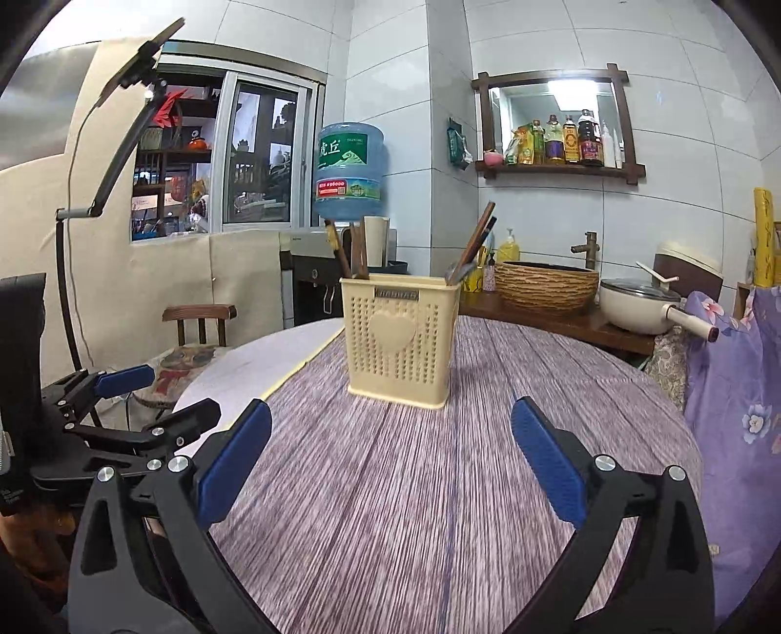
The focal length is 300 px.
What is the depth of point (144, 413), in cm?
51.4
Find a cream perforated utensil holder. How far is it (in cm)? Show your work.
Pixel: (400, 320)
Opposite edges: (345, 334), (451, 344)
Apparent size = sqrt((451 - 345)^2 + (344 - 334)^2) = 106 px
Actual size: about 13.2 cm
Distance from the camera = focal length * actual size / apparent size = 300 * 13.2 / 106 = 37.4 cm
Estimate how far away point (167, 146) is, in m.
0.815
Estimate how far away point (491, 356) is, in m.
0.524
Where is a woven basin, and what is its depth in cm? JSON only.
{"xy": [535, 287], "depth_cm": 82.0}
